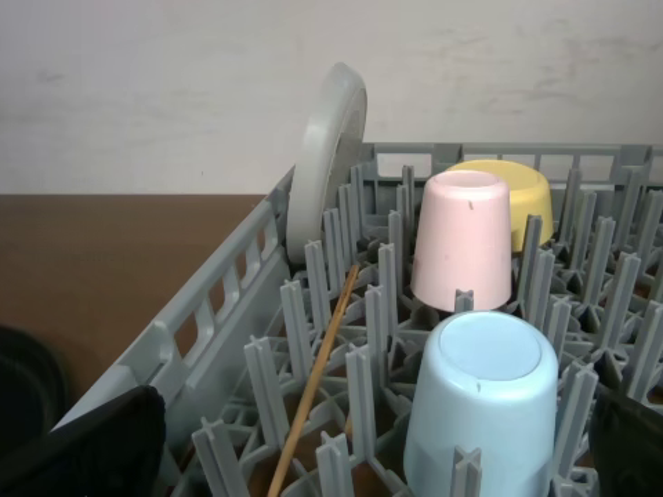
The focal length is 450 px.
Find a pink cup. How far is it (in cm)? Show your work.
Pixel: (463, 242)
Opposite edges: (416, 240), (508, 240)
Apparent size = 508 − 416 = 92 px
Actual size ≈ 6.3 cm
Depth = focal length × actual size ÷ apparent size = 450 × 6.3 ÷ 92 = 30.8 cm
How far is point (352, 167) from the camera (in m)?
0.486
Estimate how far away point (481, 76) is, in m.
0.539
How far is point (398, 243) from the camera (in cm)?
36.7
